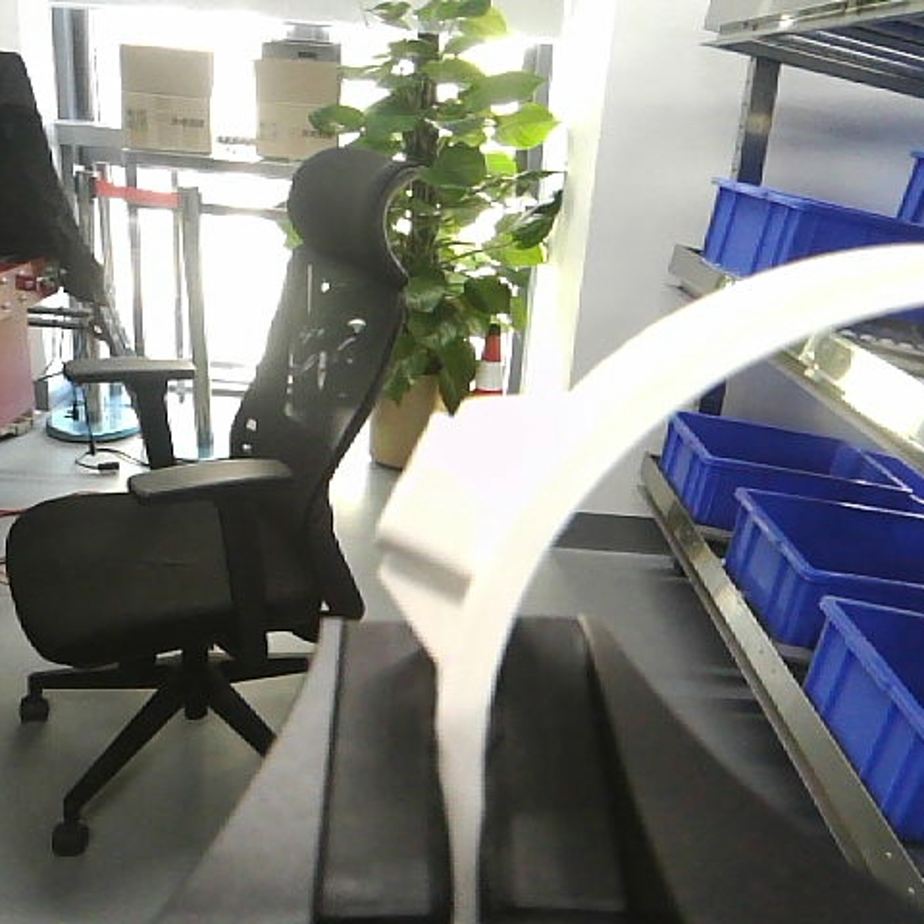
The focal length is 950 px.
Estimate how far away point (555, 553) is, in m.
2.558
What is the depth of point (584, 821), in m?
0.078
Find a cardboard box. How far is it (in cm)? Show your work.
Position in the image: (166, 81)
Edge pixels: (164, 148), (166, 48)
Apparent span = √((166 - 164)² + (148 - 48)²) = 100 px
Physical span ≈ 26.7 cm
Depth = focal length × physical span / apparent span = 950 × 26.7 / 100 = 253.7 cm
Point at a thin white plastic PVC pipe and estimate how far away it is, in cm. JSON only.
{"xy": [495, 476], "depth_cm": 9.2}
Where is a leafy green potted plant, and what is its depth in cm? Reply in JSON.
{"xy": [474, 216], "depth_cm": 278.6}
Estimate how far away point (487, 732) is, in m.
0.086
